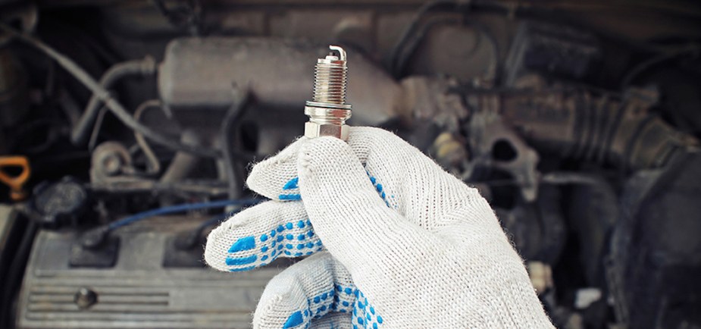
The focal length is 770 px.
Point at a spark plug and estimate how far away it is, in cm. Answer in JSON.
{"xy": [329, 98], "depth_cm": 33.3}
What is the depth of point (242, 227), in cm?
34.4
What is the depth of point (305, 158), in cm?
33.7
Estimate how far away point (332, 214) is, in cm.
33.5
